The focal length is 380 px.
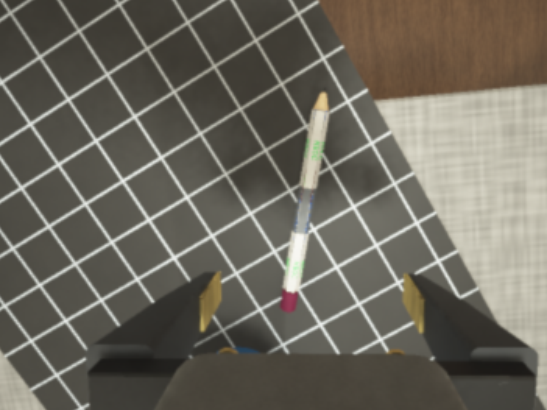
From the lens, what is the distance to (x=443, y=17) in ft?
3.152

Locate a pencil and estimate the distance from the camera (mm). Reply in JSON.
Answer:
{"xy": [304, 203], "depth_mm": 234}

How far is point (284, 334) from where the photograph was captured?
0.875 feet

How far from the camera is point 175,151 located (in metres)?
0.247

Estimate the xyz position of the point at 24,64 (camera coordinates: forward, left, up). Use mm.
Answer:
(245, 152, 87)

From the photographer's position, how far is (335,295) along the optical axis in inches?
10.09

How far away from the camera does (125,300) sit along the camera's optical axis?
0.899ft

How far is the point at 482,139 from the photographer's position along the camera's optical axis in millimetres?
223

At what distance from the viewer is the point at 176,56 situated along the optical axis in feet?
0.764

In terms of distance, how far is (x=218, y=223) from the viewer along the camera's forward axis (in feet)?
0.834

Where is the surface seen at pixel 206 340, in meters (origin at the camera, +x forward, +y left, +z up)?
(0.274, 0.044, -0.091)
